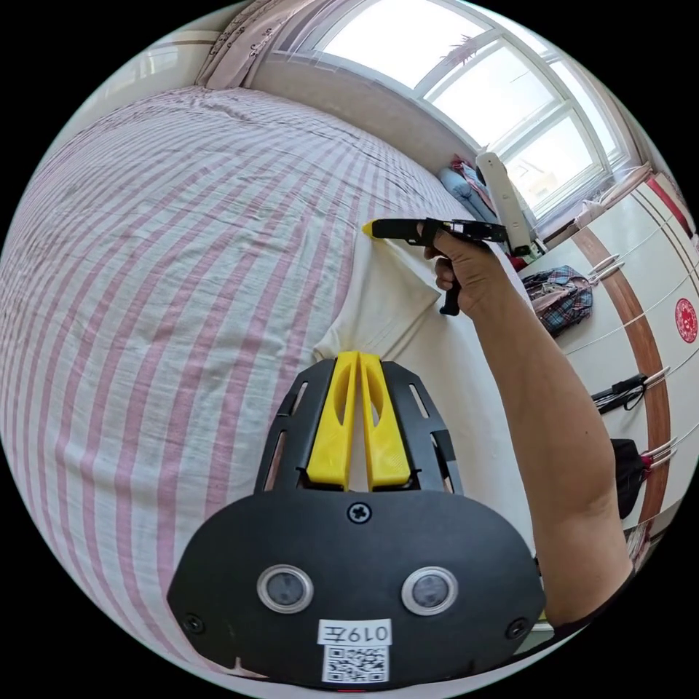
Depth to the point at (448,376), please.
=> Roughly 33.0 centimetres.
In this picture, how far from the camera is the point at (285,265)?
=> Roughly 26.9 centimetres.
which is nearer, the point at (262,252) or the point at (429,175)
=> The point at (262,252).
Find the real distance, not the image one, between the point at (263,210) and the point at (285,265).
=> Roughly 13.7 centimetres.
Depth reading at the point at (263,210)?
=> Roughly 28.6 centimetres.
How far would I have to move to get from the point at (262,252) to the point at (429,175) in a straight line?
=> Roughly 182.4 centimetres.
